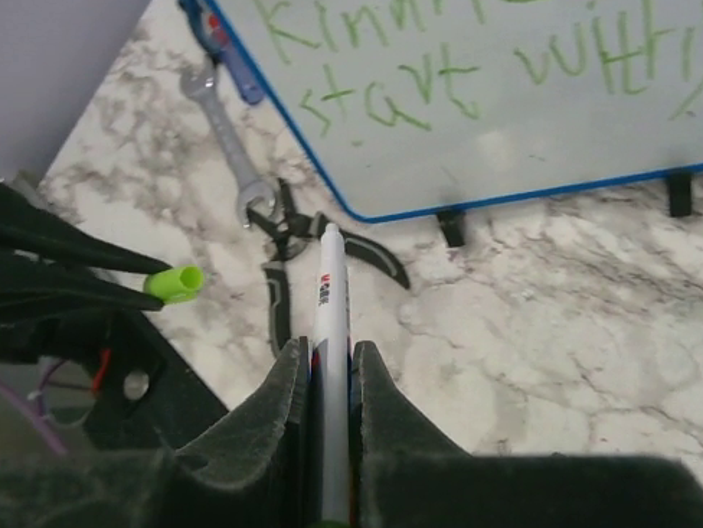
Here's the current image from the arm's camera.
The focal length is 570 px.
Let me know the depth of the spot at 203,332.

roughly 507 mm

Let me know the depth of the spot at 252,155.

roughly 532 mm

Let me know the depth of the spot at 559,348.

roughly 355 mm

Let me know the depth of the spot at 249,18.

roughly 312 mm

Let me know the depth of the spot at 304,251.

roughly 473 mm

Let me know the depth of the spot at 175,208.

roughly 567 mm

